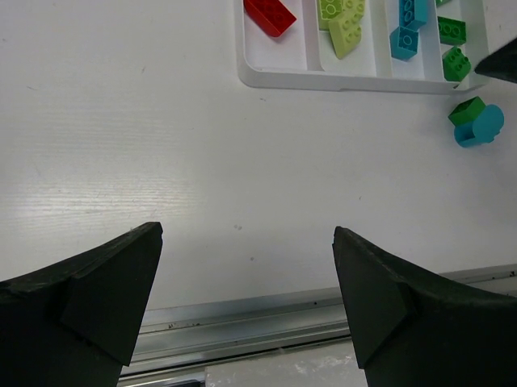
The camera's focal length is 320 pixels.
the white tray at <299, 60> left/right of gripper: right
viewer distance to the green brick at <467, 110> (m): 0.430
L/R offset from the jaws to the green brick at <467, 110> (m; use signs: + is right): 0.290
